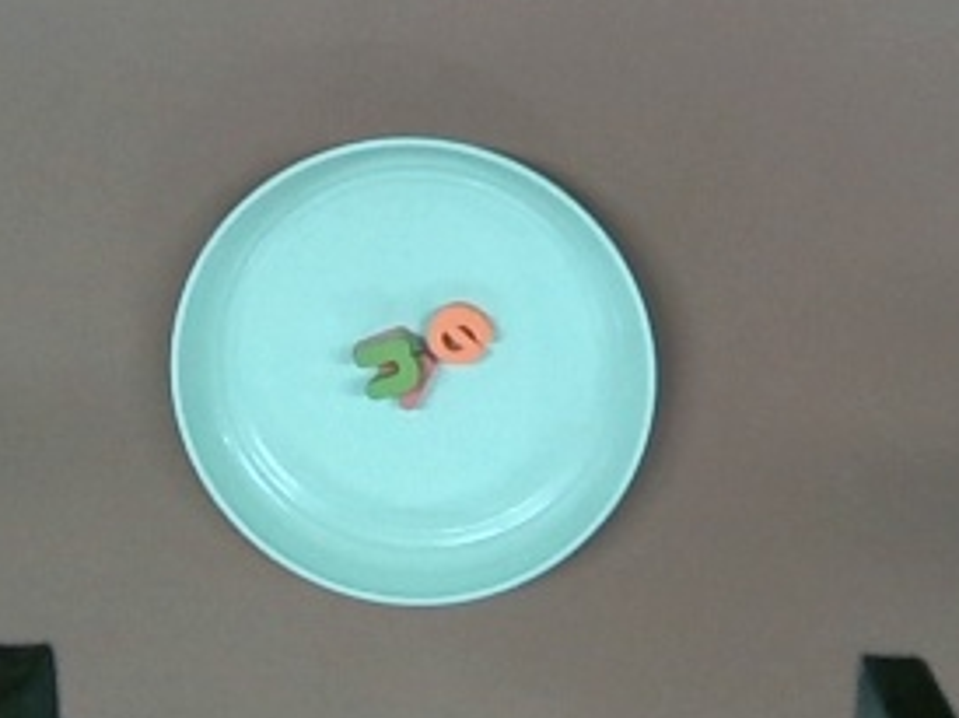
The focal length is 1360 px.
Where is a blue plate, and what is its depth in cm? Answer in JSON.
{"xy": [453, 499], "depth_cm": 58.6}
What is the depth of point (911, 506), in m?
0.580
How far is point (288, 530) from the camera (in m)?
0.580
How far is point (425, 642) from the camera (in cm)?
60.2
